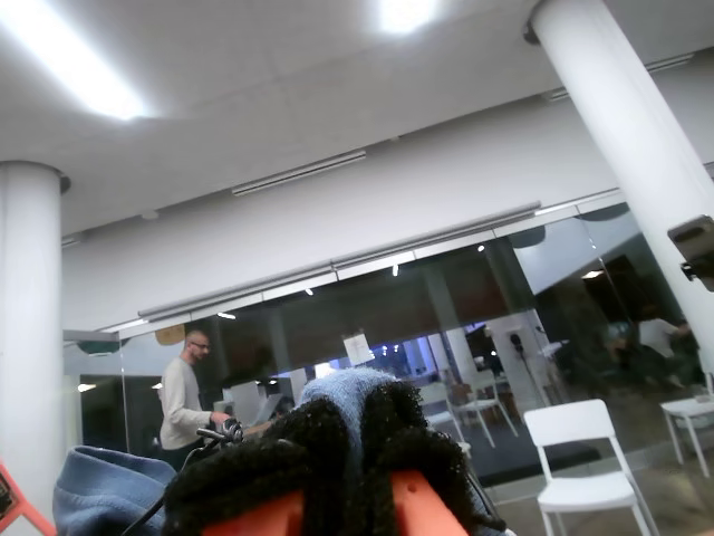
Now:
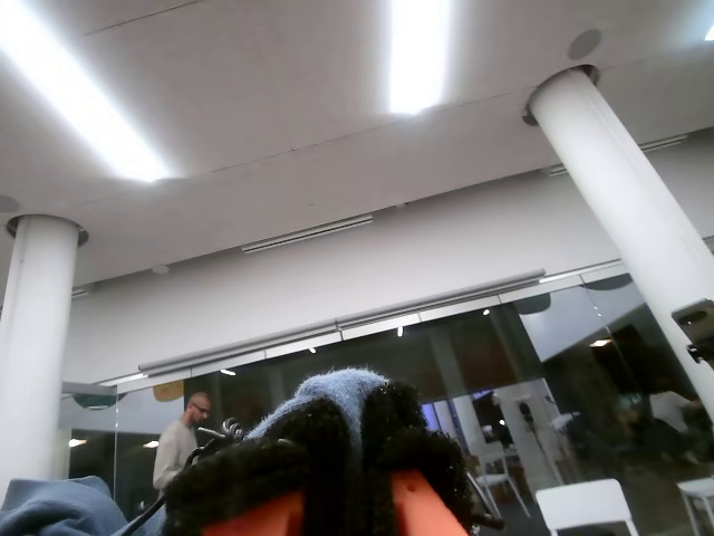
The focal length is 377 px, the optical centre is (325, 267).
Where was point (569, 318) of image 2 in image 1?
[563, 250]
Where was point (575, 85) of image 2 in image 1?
out of view
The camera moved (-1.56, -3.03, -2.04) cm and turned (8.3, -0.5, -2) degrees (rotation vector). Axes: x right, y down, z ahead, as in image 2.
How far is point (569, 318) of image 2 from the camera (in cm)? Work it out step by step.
Match in image 1: (563, 250)
Lens distortion: small
With the camera's turn undone = (563, 250) rotated by (-8.3, 0.5, 2) degrees = (568, 313)
Parallax in y = 313 - 318 = -5 px, too small to triangulate
Depth ~ 260.5 cm
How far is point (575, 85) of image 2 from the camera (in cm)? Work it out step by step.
Match in image 1: out of view, so can't triangulate
Depth ~ 162.2 cm
